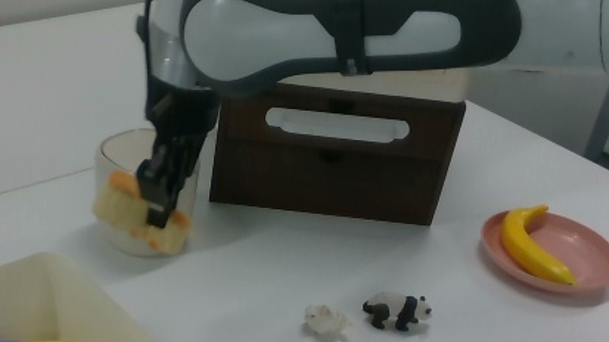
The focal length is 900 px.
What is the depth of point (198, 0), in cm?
68.8
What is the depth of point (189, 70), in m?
0.825
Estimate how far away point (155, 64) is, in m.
0.839
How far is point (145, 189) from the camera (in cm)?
90.4
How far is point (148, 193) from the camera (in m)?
0.919
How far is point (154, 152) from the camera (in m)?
0.887
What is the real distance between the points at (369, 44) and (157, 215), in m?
0.368
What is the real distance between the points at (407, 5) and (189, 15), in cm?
16.7
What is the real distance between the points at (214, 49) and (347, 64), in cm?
10.2
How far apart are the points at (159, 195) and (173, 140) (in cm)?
5.8
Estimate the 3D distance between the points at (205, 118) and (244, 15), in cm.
20.9
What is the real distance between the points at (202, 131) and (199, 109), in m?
0.027
